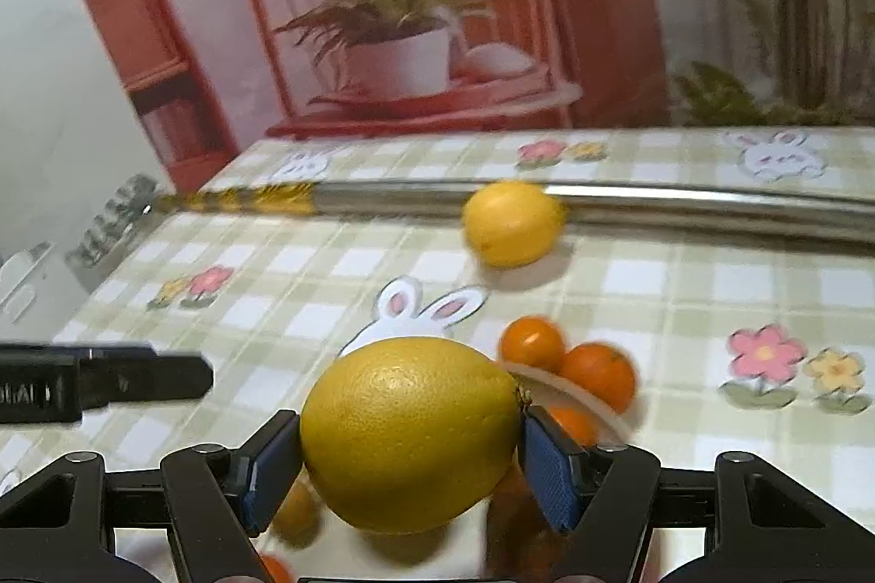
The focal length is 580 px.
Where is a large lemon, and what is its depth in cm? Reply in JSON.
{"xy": [411, 434], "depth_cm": 11.3}
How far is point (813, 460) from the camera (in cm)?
21.7
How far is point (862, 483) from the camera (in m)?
0.195
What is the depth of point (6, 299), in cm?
114.2
